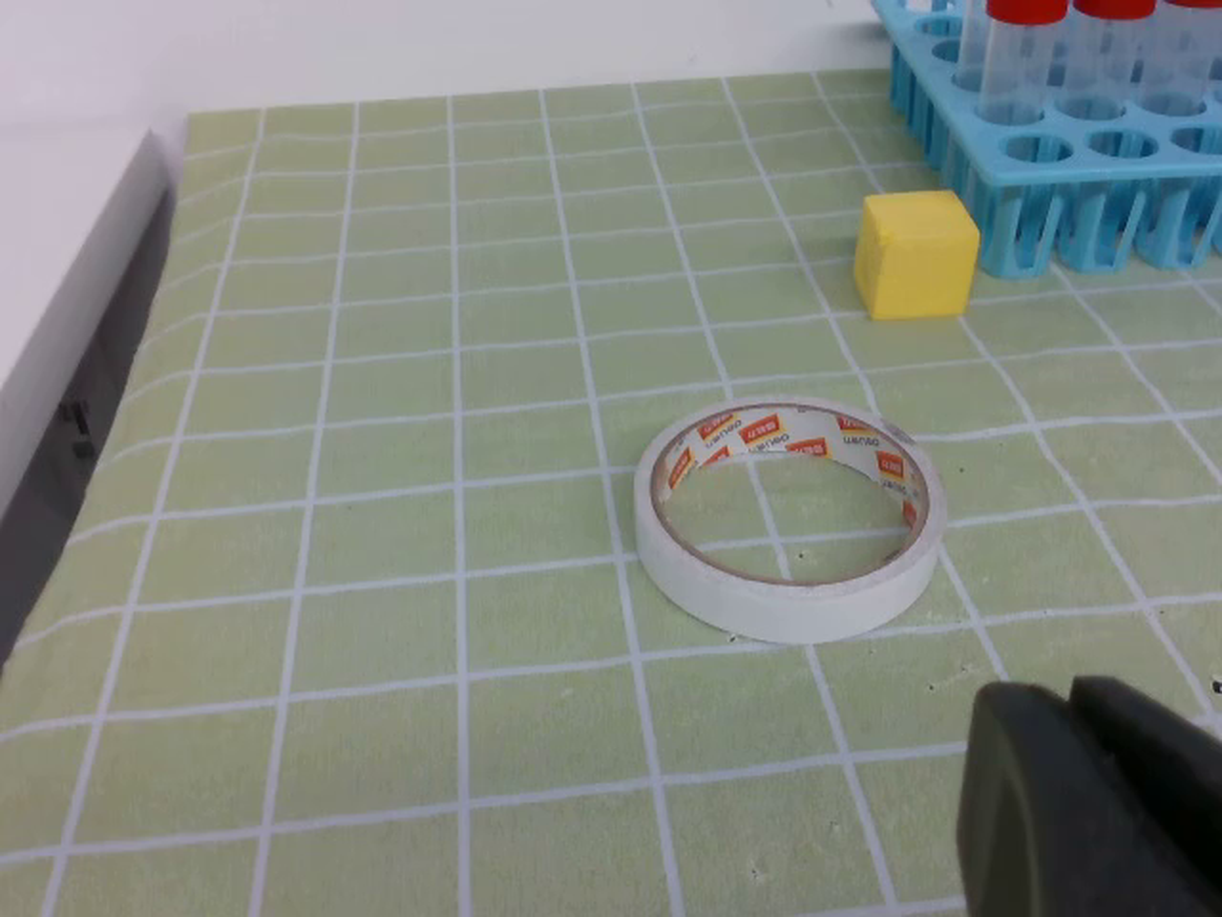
[request] What depth would a depth sensor at the camera report for the test tube @ (1028, 39)? [centimetres]
[reply] 46.2 centimetres
[request] What's the actual width across the tape roll? [centimetres]
[reply] 9.3 centimetres
[request] Is the yellow cube's width bigger than 2 centimetres?
[reply] Yep
